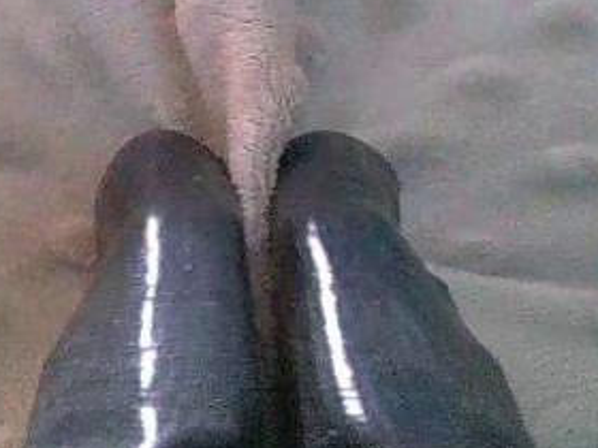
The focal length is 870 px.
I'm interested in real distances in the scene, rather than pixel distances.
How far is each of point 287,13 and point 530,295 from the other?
0.139 ft

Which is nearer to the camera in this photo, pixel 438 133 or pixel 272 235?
pixel 272 235

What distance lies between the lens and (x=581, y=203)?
0.363 ft

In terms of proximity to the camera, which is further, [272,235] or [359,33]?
[359,33]

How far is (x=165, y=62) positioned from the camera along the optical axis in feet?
0.333

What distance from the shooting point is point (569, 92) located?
0.391 ft

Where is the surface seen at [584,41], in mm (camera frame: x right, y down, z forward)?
(39, -25, 123)

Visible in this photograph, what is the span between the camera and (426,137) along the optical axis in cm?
11.1

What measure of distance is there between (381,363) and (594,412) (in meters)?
0.041

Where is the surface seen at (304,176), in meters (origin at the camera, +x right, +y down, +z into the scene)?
(0.000, -0.004, 0.082)

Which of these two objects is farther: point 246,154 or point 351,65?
point 351,65

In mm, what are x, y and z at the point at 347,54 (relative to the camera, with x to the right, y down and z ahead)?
(6, -22, 114)

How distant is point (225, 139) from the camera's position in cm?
9.2

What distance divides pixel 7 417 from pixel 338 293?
38 mm

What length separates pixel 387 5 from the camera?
4.68 inches

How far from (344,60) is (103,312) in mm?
57

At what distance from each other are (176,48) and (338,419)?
56 mm

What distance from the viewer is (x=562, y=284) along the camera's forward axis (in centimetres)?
10.5

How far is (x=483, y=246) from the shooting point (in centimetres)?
10.6

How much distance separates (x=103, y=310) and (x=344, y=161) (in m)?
0.028

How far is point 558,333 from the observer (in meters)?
0.100
